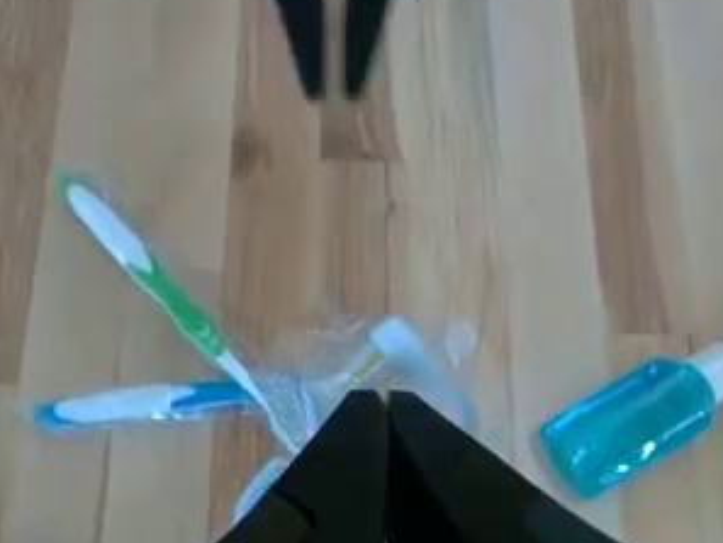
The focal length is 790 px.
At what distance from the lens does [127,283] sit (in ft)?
1.166

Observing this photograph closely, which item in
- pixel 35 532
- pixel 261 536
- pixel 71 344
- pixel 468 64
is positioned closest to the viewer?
pixel 261 536

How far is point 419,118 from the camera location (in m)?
0.398

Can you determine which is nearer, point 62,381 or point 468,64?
point 62,381

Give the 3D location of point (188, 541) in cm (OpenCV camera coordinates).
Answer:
(-7.2, 11.1, 31.9)

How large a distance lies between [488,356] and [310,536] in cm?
30.0

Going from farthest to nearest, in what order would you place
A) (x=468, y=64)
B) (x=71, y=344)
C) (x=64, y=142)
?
(x=468, y=64) → (x=64, y=142) → (x=71, y=344)

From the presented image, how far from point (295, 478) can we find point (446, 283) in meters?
0.295

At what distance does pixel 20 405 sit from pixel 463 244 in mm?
212

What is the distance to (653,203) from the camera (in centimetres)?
39.2

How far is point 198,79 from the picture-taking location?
0.396m

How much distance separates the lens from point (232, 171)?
0.379m

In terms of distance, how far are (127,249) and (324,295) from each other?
91mm

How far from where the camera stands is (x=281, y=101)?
395mm

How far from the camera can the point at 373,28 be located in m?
0.142

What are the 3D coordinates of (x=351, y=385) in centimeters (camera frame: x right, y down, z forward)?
(-0.5, 5.0, 34.7)

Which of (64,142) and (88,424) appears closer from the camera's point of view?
(88,424)

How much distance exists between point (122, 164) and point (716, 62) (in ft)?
1.007

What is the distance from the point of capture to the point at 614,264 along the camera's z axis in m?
0.379

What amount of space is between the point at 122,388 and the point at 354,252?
121 mm

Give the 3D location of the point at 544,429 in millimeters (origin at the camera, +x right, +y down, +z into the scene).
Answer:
(76, 67, 339)

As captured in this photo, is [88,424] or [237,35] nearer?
[88,424]

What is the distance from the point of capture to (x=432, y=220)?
1.244ft
